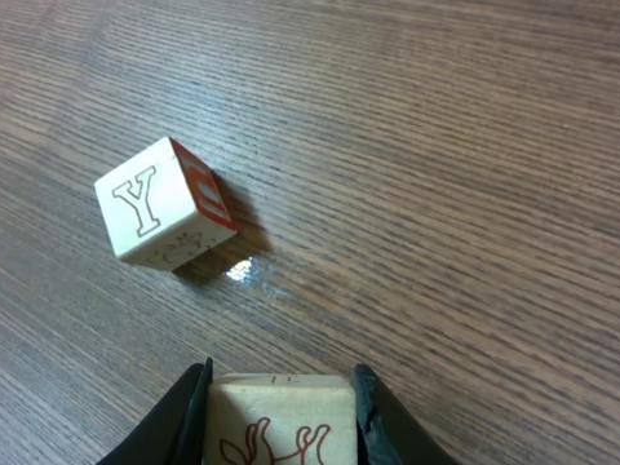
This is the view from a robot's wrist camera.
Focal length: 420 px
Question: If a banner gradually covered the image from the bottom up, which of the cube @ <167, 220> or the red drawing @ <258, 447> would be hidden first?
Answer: the red drawing

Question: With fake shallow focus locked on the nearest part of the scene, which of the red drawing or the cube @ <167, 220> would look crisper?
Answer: the red drawing

